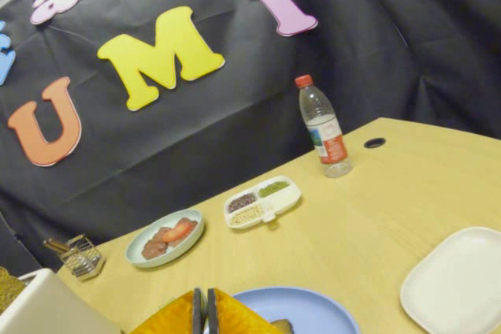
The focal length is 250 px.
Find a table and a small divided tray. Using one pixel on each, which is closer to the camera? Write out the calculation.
Table: at (373, 221), depth ≈ 30.4 cm
Small divided tray: at (261, 202), depth ≈ 52.2 cm
Comparison: 30.4 < 52.2
Answer: table
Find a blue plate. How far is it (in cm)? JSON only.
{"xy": [314, 320], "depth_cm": 19.1}
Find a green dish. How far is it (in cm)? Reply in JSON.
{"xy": [165, 239], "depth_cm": 53.8}
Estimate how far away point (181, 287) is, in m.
0.371
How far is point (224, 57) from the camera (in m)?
0.730
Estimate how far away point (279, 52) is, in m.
0.713
